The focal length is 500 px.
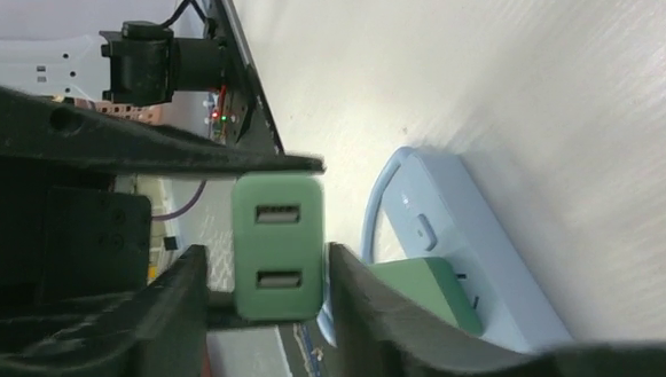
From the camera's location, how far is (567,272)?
0.716 feet

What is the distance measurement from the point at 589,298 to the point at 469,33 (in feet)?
0.444

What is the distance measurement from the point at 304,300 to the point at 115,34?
471 millimetres

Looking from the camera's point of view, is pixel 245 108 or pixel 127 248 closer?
pixel 127 248

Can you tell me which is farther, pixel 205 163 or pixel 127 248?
pixel 127 248

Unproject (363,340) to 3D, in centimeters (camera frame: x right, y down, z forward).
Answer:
(0.5, 2.6, 8.5)

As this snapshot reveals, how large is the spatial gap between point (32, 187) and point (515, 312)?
0.190m

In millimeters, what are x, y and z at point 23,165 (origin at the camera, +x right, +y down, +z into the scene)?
(-98, -7, 146)

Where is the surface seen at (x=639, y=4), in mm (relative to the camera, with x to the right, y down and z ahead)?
(107, -65, 190)

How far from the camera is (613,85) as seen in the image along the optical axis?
0.653 ft

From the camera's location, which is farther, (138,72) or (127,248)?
(138,72)

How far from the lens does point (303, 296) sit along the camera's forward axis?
0.135 meters

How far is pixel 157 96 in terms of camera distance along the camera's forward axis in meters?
0.538

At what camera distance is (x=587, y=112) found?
0.683ft

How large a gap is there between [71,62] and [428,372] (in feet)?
1.700

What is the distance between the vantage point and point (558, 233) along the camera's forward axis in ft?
0.727

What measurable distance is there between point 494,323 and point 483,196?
66 mm

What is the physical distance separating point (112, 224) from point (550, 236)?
18.1cm

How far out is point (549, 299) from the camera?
0.746 ft

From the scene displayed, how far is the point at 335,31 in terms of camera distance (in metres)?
0.374

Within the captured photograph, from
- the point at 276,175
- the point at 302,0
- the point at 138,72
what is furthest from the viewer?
the point at 138,72

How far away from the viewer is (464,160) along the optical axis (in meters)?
0.267

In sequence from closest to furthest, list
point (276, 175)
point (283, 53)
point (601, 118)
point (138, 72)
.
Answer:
point (276, 175) → point (601, 118) → point (283, 53) → point (138, 72)
